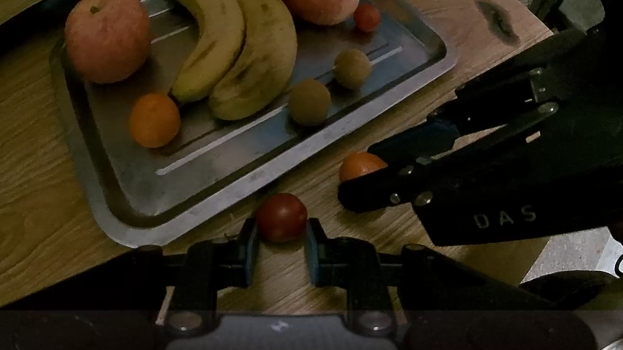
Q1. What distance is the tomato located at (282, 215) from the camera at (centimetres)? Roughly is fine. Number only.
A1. 16

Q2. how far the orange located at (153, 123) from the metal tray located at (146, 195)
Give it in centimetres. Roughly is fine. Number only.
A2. 5

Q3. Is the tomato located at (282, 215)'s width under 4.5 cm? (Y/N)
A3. Y

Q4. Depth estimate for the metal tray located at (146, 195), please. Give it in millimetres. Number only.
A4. 190

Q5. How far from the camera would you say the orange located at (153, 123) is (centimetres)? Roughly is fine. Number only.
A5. 19

